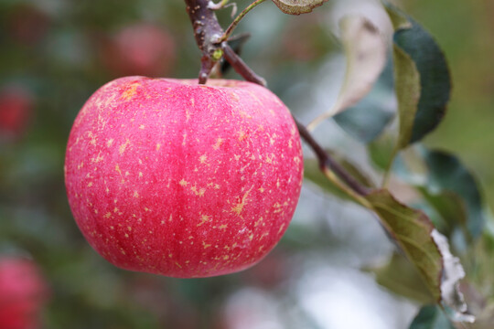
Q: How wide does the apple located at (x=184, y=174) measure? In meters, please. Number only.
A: 0.082
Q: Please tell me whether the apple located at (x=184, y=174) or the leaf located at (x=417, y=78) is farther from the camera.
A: leaf
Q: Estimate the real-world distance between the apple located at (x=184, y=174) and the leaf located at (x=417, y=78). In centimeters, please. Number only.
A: 11.0
